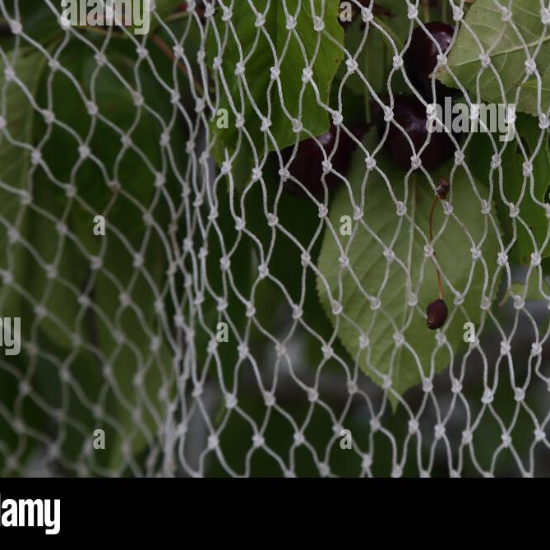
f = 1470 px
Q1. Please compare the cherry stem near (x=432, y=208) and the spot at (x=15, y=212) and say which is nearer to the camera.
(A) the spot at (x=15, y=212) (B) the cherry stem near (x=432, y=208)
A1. (B)

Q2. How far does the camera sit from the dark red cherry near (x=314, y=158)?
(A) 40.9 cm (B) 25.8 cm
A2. (A)

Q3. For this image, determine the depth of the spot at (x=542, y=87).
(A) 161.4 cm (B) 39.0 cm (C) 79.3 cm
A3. (B)

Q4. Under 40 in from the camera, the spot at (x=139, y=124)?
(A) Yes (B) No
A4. (A)

